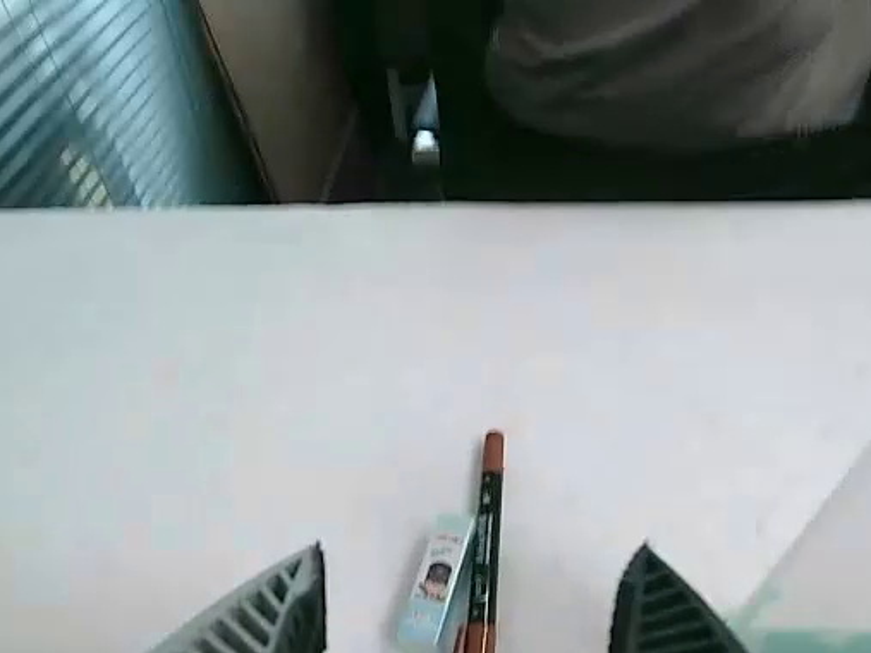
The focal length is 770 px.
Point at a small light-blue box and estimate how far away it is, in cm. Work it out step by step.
Location: (423, 622)
Edges: (416, 579), (457, 590)
Size in the image = sqrt((457 - 416)^2 + (590 - 579)^2) = 42 px
True size: about 1.7 cm
Depth = focal length * true size / size in the image = 770 * 1.7 / 42 = 31.2 cm
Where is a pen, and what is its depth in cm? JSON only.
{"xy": [476, 643], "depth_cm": 29.3}
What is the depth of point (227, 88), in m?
1.079
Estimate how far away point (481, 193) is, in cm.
75.1
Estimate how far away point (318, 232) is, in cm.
50.1
